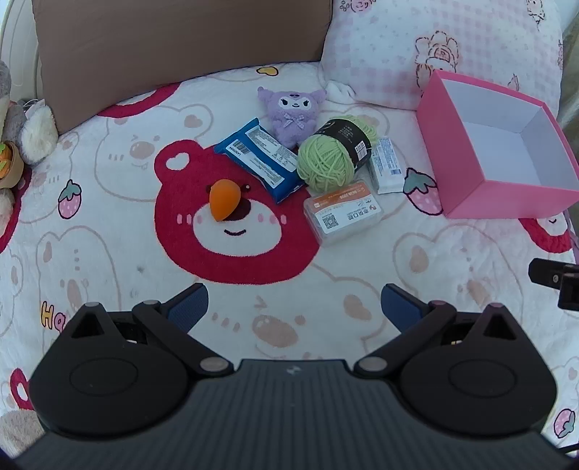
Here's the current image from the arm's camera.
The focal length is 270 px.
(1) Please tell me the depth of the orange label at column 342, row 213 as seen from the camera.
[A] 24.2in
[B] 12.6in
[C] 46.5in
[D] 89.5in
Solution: [B] 12.6in
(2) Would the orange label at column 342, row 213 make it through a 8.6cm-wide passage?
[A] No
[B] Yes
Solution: [B] Yes
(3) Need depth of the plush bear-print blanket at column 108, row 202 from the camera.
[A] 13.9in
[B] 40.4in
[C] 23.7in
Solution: [A] 13.9in
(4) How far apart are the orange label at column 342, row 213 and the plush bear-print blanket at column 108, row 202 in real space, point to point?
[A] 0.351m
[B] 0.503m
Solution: [A] 0.351m
